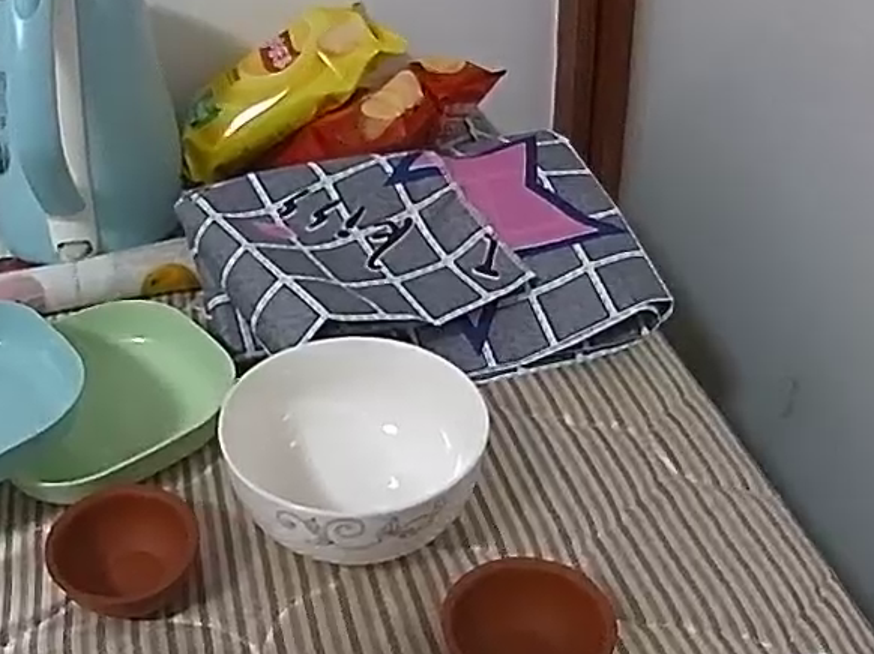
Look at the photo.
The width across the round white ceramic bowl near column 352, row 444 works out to 4.7 in.
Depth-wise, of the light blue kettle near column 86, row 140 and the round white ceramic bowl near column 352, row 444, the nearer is the round white ceramic bowl.
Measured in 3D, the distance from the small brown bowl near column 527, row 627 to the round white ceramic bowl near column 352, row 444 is 5.2 in.
